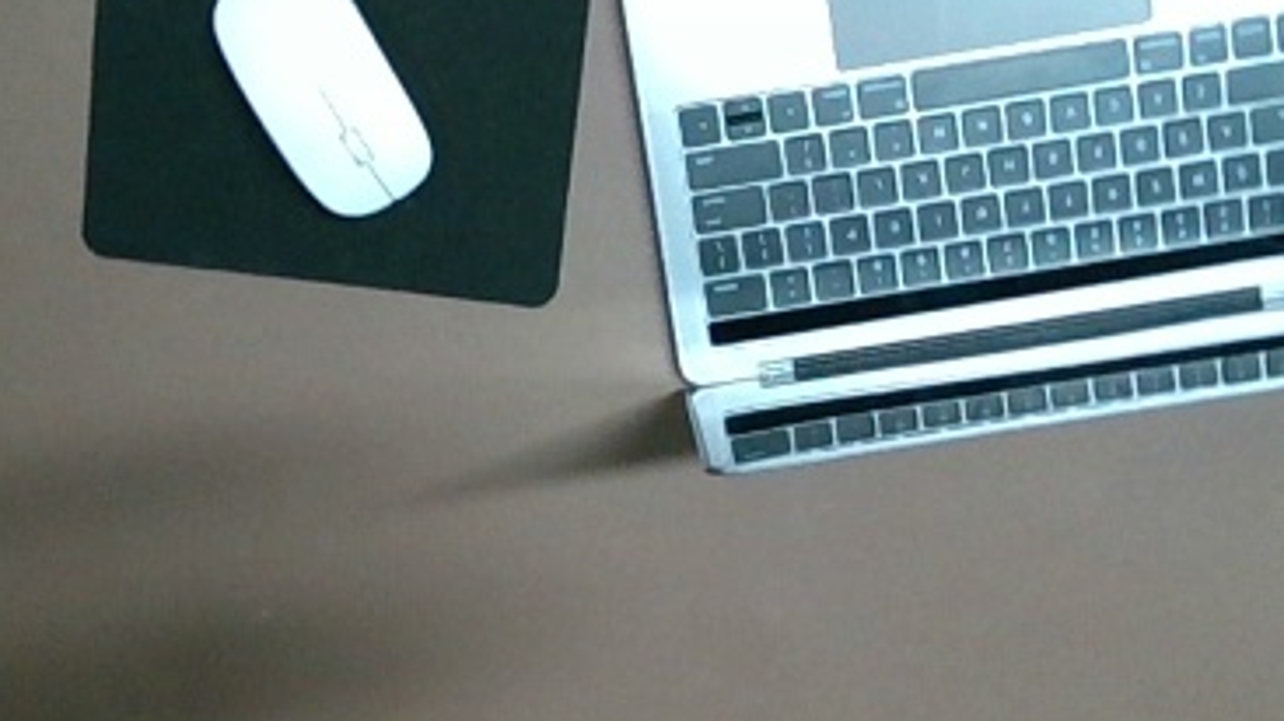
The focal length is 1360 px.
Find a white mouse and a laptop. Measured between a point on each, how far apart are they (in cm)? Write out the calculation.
White mouse: pixel (313, 75), depth ≈ 55.3 cm
Laptop: pixel (998, 103), depth ≈ 56.9 cm
Offset in the image plane ≈ 28.5 cm
Depth offset = 56.9 − 55.3 = 1.6 cm
Straight-line distance = √(offset in the image plane² + depth offset²) = √(28.5² + 1.6²) = 28.5 cm
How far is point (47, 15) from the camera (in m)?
0.573
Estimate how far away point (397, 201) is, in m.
0.583
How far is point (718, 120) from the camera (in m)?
0.571
